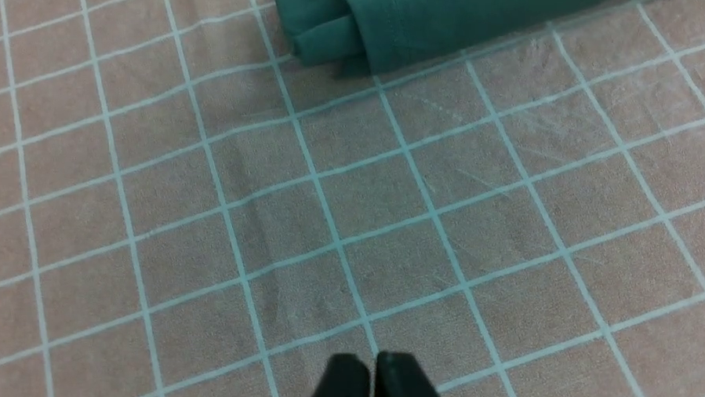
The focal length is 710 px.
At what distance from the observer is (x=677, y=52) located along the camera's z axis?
14.23 inches

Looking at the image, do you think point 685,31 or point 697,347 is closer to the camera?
point 697,347

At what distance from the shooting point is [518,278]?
0.315m

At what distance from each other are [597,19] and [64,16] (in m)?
0.301

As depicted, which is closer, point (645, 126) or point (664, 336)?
point (664, 336)

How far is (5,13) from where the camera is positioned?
0.431m

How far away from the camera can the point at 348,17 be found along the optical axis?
354 millimetres

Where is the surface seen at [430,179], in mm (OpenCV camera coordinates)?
(38, -9, 344)

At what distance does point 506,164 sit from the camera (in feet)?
1.125

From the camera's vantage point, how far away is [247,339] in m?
0.316

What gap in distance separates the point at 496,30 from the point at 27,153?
254mm

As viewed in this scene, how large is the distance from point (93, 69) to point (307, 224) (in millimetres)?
162

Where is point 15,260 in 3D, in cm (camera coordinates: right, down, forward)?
(-16.6, 3.1, 35.0)

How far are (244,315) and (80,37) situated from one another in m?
0.204

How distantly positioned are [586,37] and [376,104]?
11.5 cm

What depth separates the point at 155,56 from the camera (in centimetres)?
40.1

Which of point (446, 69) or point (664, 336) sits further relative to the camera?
point (446, 69)

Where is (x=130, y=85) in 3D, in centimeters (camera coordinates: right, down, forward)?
(-12.2, -6.2, 39.3)

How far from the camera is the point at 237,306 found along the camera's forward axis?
32.4 cm

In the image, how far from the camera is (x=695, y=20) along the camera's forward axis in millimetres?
369

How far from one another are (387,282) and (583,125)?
125mm
